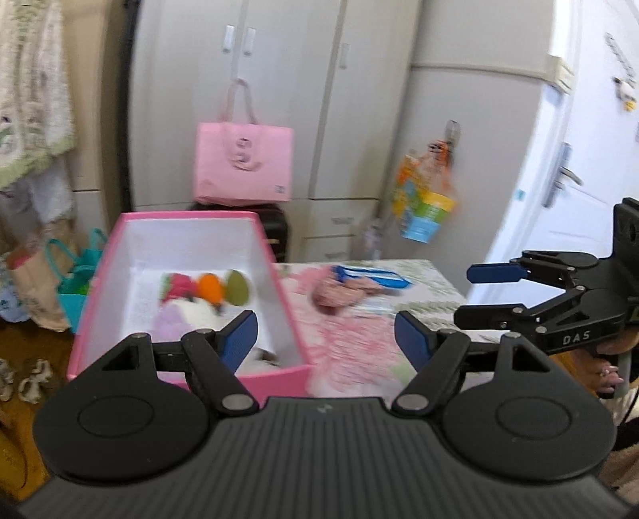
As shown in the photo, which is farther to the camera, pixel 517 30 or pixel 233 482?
pixel 517 30

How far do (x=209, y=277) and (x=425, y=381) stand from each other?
378mm

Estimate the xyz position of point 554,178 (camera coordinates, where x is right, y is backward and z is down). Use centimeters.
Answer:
(70.6, -69.0, -20.9)

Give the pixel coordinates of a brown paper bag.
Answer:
(32,287)

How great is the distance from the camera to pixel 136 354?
0.07 m

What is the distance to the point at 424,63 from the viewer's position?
1.00 m

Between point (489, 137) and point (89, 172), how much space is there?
1.41 meters

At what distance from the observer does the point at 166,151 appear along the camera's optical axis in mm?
876

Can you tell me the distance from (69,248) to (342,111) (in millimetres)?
1169

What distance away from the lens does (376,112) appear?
1.11m

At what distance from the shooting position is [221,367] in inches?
2.95

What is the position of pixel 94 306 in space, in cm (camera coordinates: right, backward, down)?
(-22.5, -22.6, 5.9)

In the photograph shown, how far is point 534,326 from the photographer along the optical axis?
14.1 centimetres

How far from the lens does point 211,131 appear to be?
0.85m

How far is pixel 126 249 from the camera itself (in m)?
0.37

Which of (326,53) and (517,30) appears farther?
(326,53)

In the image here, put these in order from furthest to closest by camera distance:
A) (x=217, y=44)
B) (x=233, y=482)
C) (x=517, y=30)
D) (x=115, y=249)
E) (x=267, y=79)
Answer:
1. (x=267, y=79)
2. (x=217, y=44)
3. (x=517, y=30)
4. (x=115, y=249)
5. (x=233, y=482)

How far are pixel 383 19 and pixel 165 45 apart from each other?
79.8cm
